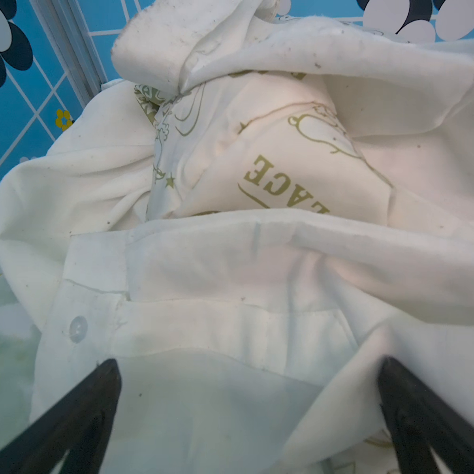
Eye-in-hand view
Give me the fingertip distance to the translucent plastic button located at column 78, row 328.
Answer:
94 mm.
